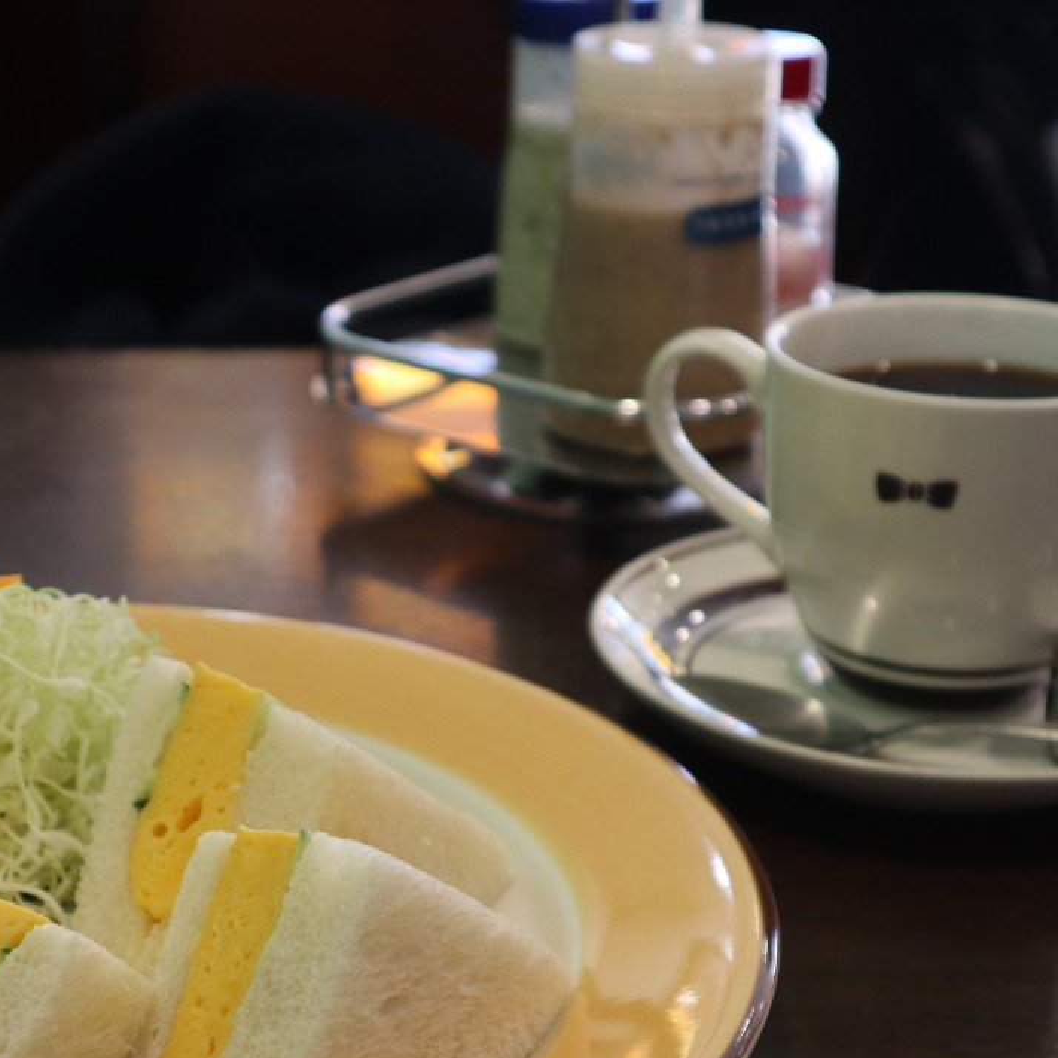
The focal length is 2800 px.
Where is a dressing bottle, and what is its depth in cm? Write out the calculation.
Position in the image: (804, 174)
Endpoints: (801, 34), (807, 299)
Size in the image = sqrt((807 - 801)^2 + (299 - 34)^2) = 265 px
Real size ≈ 8.8 cm
Depth = focal length * real size / size in the image = 2800 * 8.8 / 265 = 93.0 cm
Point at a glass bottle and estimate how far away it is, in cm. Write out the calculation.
Position in the image: (662, 216)
Endpoints: (625, 451), (695, 24)
Size in the image = sqrt((695 - 625)^2 + (451 - 24)^2) = 433 px
Real size ≈ 13.1 cm
Depth = focal length * real size / size in the image = 2800 * 13.1 / 433 = 84.7 cm
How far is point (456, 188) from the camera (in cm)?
119.8
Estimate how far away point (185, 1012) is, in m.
0.559
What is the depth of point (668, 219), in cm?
84.1
